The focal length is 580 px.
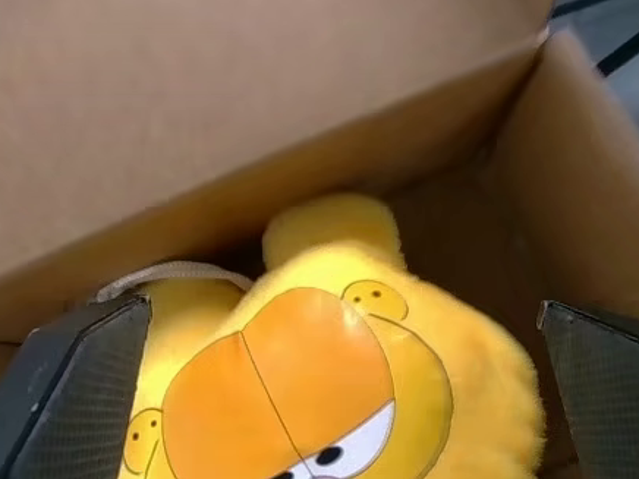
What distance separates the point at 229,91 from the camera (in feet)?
0.490

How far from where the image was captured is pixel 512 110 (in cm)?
16.8

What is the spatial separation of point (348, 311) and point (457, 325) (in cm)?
2.7

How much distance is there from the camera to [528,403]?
0.135 metres

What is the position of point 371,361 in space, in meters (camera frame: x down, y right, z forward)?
(0.028, 0.012, 0.132)

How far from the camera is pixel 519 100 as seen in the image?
162 mm

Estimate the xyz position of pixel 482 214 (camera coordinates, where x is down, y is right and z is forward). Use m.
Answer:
(-0.009, 0.057, 0.206)

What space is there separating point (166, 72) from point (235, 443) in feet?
0.314

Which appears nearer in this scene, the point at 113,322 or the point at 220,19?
the point at 113,322

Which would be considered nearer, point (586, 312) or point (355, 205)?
point (586, 312)

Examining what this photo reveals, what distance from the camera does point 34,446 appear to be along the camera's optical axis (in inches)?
2.32

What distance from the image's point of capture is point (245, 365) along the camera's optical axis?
0.134 metres

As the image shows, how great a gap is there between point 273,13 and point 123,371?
10.5 cm

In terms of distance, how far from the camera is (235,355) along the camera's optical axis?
5.36 inches

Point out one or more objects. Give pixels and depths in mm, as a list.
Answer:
- toy (324, 440): 127 mm

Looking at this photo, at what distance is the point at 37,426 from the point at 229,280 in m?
0.109

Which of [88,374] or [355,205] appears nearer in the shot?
[88,374]

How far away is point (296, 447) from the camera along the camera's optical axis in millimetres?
126
